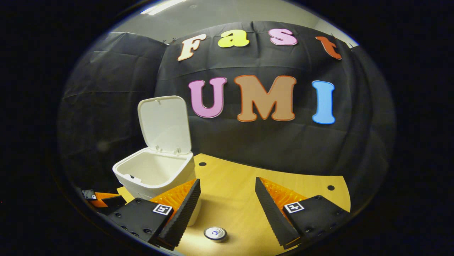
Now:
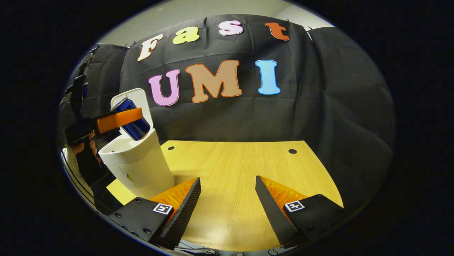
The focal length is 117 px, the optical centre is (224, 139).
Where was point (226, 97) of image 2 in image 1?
[276, 120]
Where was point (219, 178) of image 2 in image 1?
[253, 217]
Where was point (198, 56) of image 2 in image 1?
[248, 65]
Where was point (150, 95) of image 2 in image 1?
[189, 101]
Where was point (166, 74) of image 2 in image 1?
[210, 81]
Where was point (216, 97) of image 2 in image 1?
[266, 119]
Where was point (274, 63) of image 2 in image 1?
[332, 86]
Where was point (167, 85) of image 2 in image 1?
[210, 94]
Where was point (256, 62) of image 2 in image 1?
[313, 83]
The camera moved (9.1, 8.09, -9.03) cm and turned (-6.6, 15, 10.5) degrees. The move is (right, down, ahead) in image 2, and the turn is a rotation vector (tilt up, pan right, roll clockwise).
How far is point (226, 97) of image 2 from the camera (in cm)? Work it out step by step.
Match in image 1: (276, 120)
Lens distortion: too large to triangulate
Estimated depth ~ 72.2 cm
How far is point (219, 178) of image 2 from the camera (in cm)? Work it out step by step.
Match in image 1: (253, 217)
Lens distortion: too large to triangulate
Estimated depth ~ 48.2 cm
